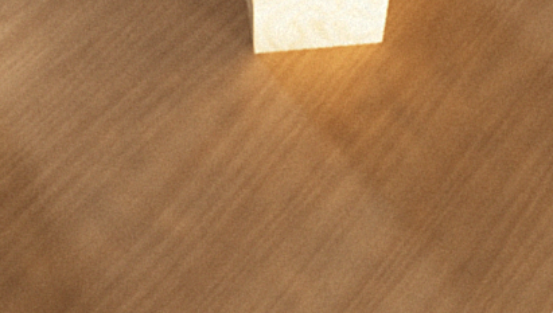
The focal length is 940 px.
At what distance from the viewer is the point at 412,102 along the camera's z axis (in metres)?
0.298

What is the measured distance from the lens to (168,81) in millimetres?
302

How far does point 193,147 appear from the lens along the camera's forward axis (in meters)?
0.287

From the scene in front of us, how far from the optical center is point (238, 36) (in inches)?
12.32

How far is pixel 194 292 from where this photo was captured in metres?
0.258

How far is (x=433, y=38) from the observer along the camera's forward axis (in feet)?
1.028

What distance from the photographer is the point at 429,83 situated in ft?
0.991
